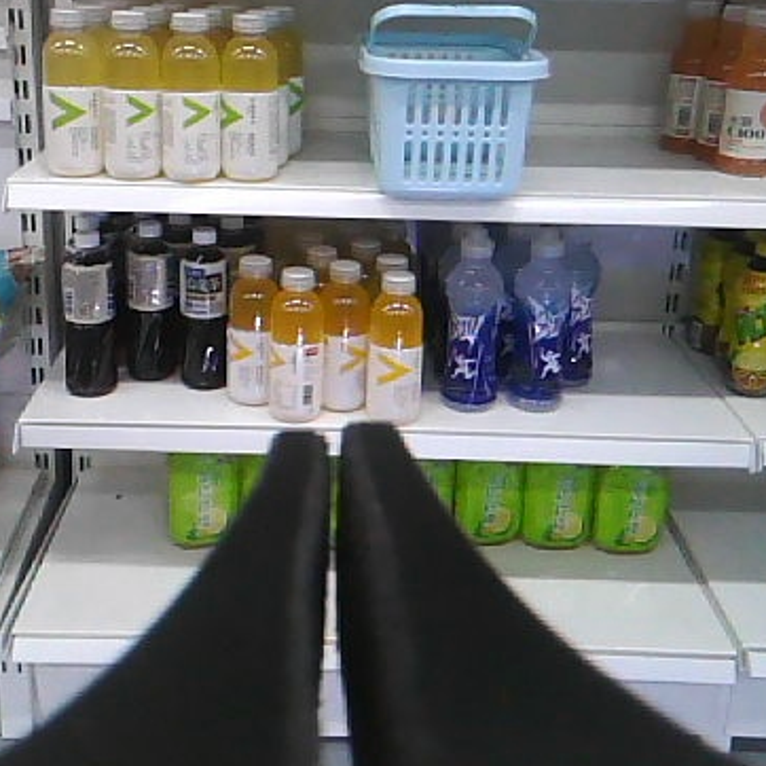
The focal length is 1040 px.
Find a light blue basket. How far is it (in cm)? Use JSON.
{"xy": [449, 94], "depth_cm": 108.9}
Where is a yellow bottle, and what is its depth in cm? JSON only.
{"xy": [398, 316], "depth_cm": 122.5}
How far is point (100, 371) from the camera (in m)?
1.310
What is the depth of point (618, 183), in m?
1.226
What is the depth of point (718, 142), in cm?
132.4
